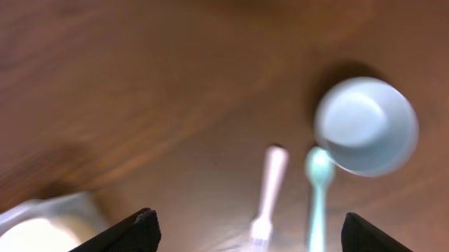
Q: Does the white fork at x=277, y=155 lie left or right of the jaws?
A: Right, I think.
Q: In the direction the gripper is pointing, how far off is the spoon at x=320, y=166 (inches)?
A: The spoon at x=320, y=166 is 9.5 in ahead.
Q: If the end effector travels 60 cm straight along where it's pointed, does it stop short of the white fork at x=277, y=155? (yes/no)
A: no
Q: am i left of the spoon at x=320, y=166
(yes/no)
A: yes
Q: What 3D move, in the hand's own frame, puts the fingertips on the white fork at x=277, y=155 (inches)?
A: The gripper should go 1.7 in to the right, 4.0 in down and 9.8 in forward.
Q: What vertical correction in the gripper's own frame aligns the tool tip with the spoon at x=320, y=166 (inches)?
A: The up/down move of the end effector in its own frame that lines it up with the spoon at x=320, y=166 is 4.5 in down.
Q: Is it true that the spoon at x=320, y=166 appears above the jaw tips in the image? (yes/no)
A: Yes.
